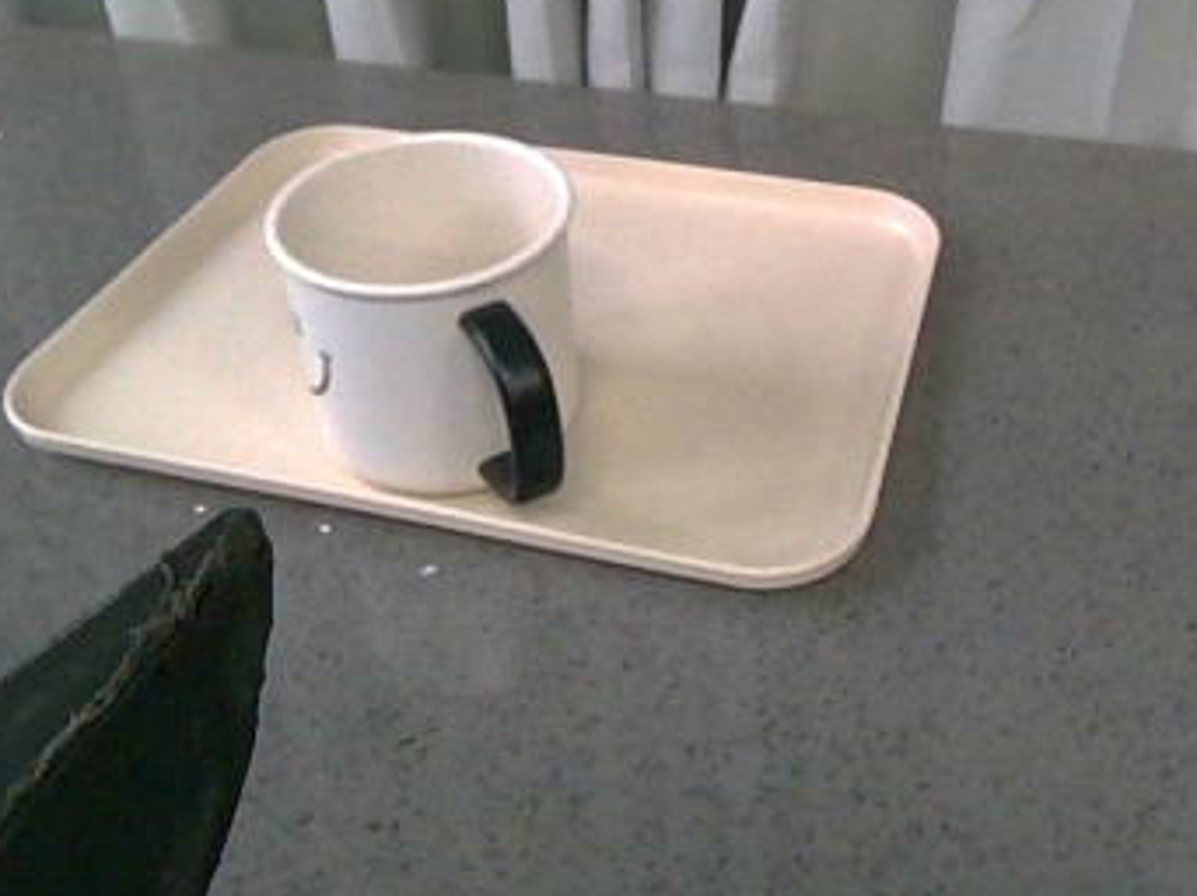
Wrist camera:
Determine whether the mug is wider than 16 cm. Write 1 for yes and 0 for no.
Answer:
0
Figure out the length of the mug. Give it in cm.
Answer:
11.9
